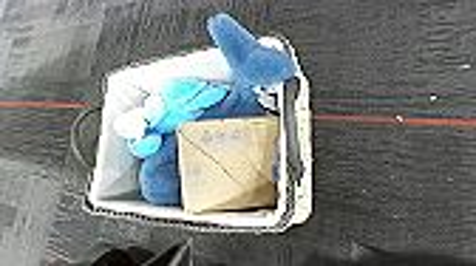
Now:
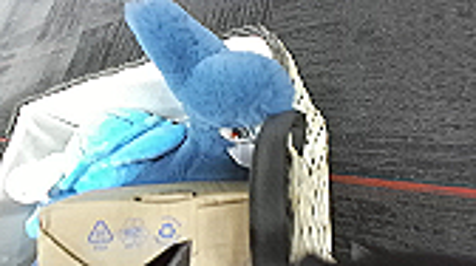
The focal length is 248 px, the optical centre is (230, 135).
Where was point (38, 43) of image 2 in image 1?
[57, 17]
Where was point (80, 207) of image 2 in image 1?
[196, 124]
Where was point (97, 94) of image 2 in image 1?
[167, 68]
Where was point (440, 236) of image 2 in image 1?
[368, 142]
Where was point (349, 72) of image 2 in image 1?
[324, 51]
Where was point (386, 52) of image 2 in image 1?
[347, 39]
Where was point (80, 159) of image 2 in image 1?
[164, 109]
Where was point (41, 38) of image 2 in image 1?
[60, 12]
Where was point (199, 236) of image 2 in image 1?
[251, 137]
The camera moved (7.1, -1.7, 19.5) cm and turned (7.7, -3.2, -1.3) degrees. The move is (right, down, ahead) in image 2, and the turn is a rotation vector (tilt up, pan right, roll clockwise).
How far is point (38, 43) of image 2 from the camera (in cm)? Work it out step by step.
Match in image 1: (57, 17)
Lens distortion: small
Corrected for the turn = (57, 17) rotated by (-7.7, 3.2, 1.3) degrees = (87, 56)
Shift in x = 87 − 38 = 49 px
Pixels from centre = 87 − 230 = -143 px
Depth = (focal length × move right − pixels from centre × move ahead) ÷ shift = (248 × 7.1 − (-143) × 19.5) ÷ 49 = (1760.8 − (-2788.5)) ÷ 49 = 4549.3 ÷ 49 = 92.8 cm
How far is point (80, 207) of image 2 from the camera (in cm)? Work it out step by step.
Match in image 1: (196, 124)
Lens distortion: small
Corrected for the turn = (196, 124) rotated by (-7.7, 3.2, 1.3) degrees = (210, 157)
Shift in x = 210 − 80 = 130 px
Pixels from centre = 210 − 230 = -20 px
Depth = (focal length × move right − pixels from centre × move ahead) ÷ shift = (248 × 7.1 − (-20) × 19.5) ÷ 130 = (1760.8 − (-390)) ÷ 130 = 2150.8 ÷ 130 = 16.5 cm
